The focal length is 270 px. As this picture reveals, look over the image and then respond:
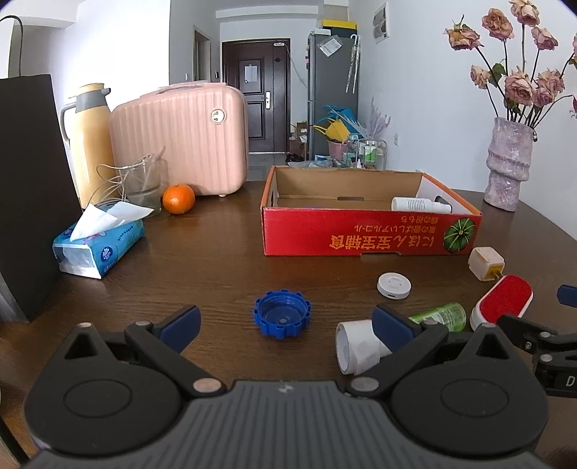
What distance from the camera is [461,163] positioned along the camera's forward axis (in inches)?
41.30

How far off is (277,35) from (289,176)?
4.578 m

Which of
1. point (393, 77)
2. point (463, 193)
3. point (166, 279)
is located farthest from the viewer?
point (393, 77)

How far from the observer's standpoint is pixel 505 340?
66mm

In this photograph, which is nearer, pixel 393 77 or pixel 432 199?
pixel 432 199

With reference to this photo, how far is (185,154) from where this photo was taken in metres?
0.504

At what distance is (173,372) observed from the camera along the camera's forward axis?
0.063 m

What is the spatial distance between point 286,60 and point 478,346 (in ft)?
16.268

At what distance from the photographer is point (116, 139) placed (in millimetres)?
468

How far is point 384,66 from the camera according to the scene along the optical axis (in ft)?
5.931

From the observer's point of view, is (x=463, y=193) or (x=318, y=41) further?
(x=318, y=41)

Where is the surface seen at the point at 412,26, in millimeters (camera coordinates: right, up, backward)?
(815, 1397, -1197)

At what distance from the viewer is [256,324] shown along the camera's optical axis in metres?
0.259

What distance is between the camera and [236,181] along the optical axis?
54.4 centimetres

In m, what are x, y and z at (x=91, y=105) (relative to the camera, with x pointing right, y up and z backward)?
(-0.465, 0.321, -0.456)

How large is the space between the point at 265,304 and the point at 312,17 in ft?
16.275

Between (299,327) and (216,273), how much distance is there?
14.6cm
